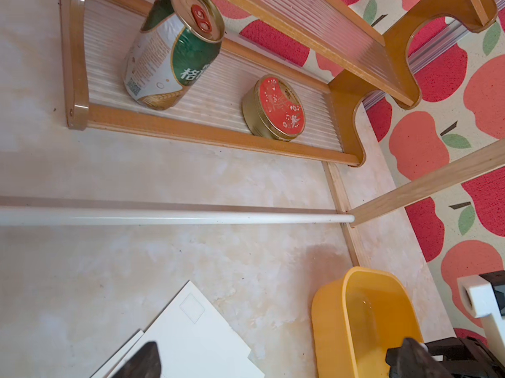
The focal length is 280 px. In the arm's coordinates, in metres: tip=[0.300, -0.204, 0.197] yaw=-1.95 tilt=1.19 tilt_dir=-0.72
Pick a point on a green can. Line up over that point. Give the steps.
Green can: pixel (178, 41)
Going straight down, the gripper lands at: (119, 376)
Offset right in the picture ≈ -0.048 m (measured in the arm's xy plane; from this camera angle, the point appears right of the landing spot)
Offset up in the picture ≈ 0.225 m
Picture right, in the arm's axes = (cos(yaw), sin(yaw)) = (cos(-1.95), sin(-1.95)) = (-0.370, -0.929)
Picture up, in the arm's axes = (-sin(yaw), cos(yaw)) = (0.929, -0.370)
Move = offset right · picture right + offset up · picture up = -0.048 · (-0.370, -0.929) + 0.225 · (0.929, -0.370) = (0.227, -0.039) m
New position = tip + move = (0.300, -0.204) + (0.227, -0.039) = (0.527, -0.243) m
Length of the move = √(0.227² + (-0.039)²) = 0.230 m
Lined up before moving (within 0.02 m)? 0.230 ≥ 0.02, so no
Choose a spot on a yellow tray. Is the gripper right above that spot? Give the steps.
Yellow tray: pixel (364, 318)
Going straight down, the gripper lands at: (119, 376)
Offset right in the picture ≈ 0.319 m
Offset up in the picture ≈ 0.080 m
Picture right, in the arm's axes = (cos(yaw), sin(yaw)) = (cos(-1.95), sin(-1.95)) = (-0.370, -0.929)
Picture up, in the arm's axes = (-sin(yaw), cos(yaw)) = (0.929, -0.370)
Move = offset right · picture right + offset up · picture up = 0.319 · (-0.370, -0.929) + 0.080 · (0.929, -0.370) = (-0.044, -0.326) m
New position = tip + move = (0.300, -0.204) + (-0.044, -0.326) = (0.256, -0.530) m
Length of the move = √((-0.044)² + (-0.326)²) = 0.329 m
Lined up (within 0.02 m)? 0.329 ≥ 0.02, so no
